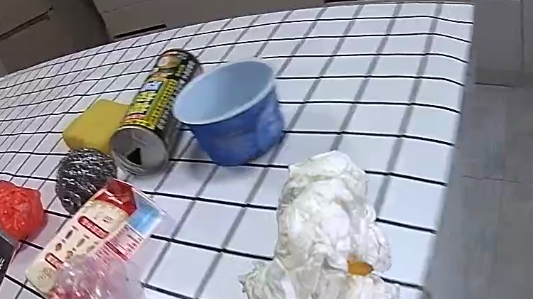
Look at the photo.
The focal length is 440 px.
To grasp the blue bowl at (231, 115), what opening width is needed (cm)? 7.3 centimeters
I want to know how far the crumpled white tissue wad at (330, 289) is from the camera. (Unit: cm) 8.7 centimeters
What's the depth to the blue bowl at (231, 115) (cm)? 29.3 centimeters
